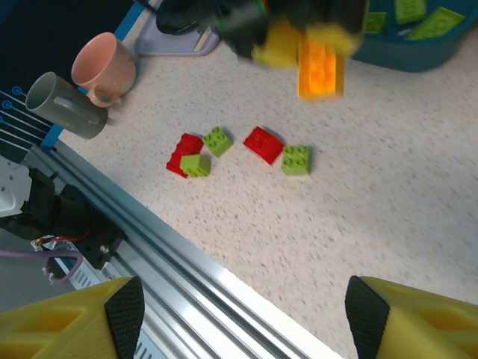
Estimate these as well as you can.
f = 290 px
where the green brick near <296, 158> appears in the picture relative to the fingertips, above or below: above
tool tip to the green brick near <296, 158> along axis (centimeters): 27
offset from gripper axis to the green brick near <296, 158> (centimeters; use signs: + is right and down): 7, 6
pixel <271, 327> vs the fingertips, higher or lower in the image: lower
